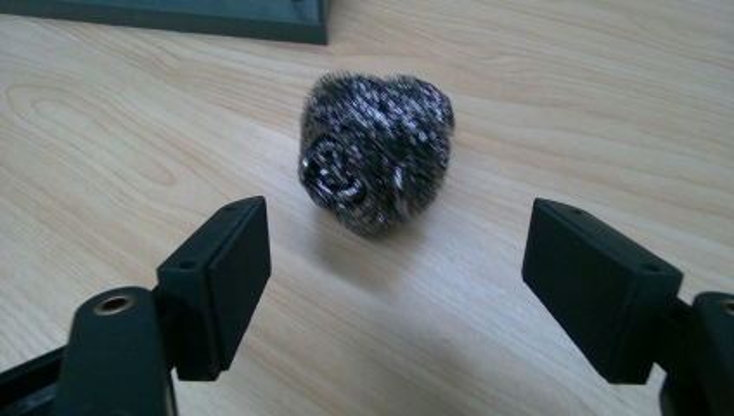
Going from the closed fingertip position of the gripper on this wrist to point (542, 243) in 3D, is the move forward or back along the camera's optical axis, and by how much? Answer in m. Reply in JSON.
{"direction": "back", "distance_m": 0.020}

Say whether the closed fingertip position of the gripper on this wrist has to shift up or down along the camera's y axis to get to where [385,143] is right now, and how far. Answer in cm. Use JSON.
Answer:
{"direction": "up", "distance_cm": 2.7}

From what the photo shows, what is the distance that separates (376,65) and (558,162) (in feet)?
0.355

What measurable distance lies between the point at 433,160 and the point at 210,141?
0.114 m

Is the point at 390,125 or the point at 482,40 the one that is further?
the point at 482,40

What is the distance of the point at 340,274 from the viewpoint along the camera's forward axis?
0.484ft

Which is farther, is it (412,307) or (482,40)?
(482,40)

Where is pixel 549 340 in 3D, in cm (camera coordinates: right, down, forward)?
(6.6, 4.8, 13.5)

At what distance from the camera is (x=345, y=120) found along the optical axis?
122 millimetres

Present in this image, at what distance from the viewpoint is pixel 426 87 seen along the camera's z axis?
144 millimetres

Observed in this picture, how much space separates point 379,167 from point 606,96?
15.1 cm

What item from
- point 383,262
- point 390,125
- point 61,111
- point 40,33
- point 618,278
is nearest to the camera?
point 618,278

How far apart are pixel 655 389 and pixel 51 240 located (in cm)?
23.6

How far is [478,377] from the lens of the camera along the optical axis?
5.06 inches

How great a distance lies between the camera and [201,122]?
18.9cm

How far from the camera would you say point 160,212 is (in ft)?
0.533

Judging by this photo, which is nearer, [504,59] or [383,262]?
[383,262]

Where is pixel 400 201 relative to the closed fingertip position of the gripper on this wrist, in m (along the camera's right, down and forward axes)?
(0.003, -0.008, 0.014)

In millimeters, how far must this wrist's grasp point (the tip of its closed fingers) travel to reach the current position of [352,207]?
22

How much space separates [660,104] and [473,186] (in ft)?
0.381

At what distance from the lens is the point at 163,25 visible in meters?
0.226

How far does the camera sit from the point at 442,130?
133 mm

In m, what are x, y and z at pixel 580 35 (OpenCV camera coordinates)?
(0.128, -0.103, 0.223)

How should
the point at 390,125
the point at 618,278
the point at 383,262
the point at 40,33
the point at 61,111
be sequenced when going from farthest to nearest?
the point at 40,33, the point at 61,111, the point at 383,262, the point at 390,125, the point at 618,278

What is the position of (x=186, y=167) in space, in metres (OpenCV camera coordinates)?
(-0.084, -0.019, 0.174)

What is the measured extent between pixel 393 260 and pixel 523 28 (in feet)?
0.566

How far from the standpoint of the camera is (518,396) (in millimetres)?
126
